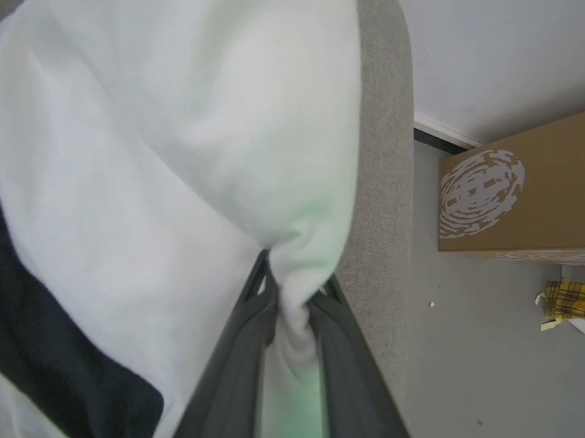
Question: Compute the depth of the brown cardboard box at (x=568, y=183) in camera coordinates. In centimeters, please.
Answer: It's 52.7 cm away.

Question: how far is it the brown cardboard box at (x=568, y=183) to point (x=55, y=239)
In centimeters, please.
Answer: They're about 72.3 cm apart.

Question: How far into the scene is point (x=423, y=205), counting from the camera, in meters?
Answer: Roughly 0.736 m.

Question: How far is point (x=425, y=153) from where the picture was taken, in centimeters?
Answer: It's about 76.8 cm away.

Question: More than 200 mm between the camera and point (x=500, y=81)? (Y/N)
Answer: Y

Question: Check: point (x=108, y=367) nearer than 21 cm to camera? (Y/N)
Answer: Y

